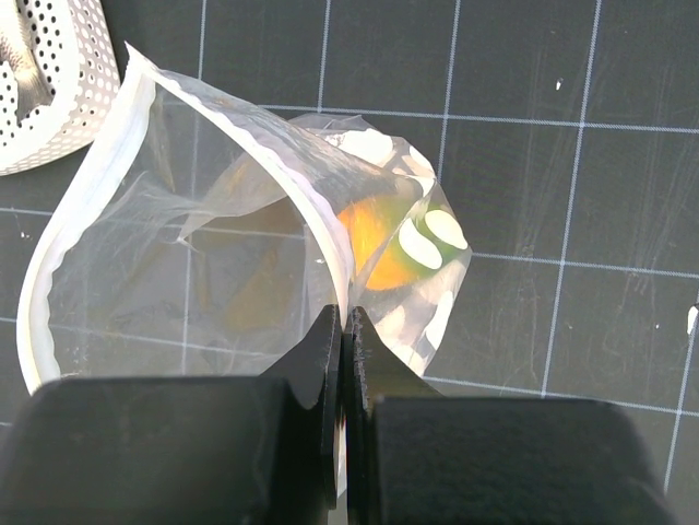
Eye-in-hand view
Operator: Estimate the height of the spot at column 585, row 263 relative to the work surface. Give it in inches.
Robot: Relative to the work surface, the height of the spot at column 585, row 263 is 0.0 inches.
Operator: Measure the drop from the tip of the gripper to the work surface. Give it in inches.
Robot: The fingertips are 8.4 inches off the work surface.
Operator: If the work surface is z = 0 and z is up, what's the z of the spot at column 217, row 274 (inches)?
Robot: The spot at column 217, row 274 is 4.3 inches above the work surface.
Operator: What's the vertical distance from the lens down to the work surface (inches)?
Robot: The camera is 14.1 inches above the work surface.
